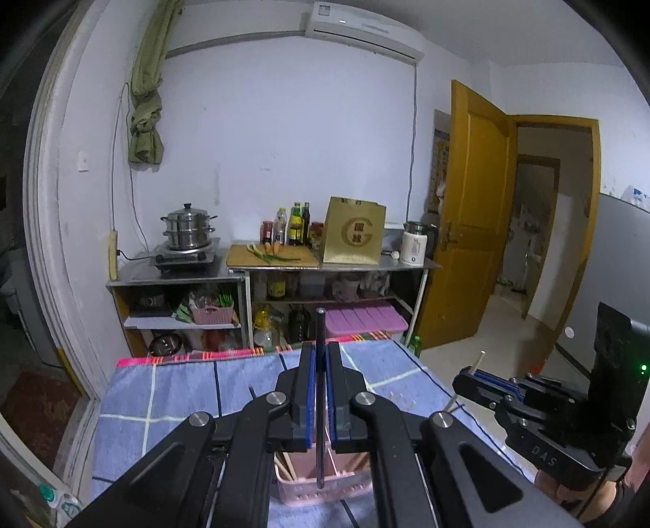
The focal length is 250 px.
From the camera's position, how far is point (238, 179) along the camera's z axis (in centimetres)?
134.8

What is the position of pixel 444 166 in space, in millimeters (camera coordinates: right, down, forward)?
(940, -907, 1601)

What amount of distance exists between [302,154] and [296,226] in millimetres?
458

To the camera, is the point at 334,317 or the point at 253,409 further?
the point at 334,317

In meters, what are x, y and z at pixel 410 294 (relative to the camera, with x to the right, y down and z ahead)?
(0.590, 0.067, 1.610)

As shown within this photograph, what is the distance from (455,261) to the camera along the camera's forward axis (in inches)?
59.65

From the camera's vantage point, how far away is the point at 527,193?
2.62 meters

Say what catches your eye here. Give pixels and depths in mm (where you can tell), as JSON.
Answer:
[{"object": "yellow door", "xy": [471, 211], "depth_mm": 1402}, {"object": "gold paper bag", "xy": [353, 236], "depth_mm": 1191}, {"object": "pink basket", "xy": [348, 485], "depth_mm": 267}, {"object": "kettle", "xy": [414, 244], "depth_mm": 1297}, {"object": "black chopstick", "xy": [320, 325]}, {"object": "blue checked cloth", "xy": [163, 390], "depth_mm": 426}]

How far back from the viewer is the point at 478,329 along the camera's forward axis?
2.10 meters

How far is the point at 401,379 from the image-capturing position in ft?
1.82

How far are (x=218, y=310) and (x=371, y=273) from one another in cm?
96.8

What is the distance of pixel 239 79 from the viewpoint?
1.07 meters

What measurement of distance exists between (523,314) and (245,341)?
124.91 inches

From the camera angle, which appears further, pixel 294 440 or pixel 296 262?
pixel 296 262

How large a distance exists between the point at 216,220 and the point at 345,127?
1.01 meters

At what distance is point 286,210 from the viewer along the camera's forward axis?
4.894 ft

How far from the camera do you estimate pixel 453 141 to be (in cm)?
117.4

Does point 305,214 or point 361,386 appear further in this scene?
point 305,214
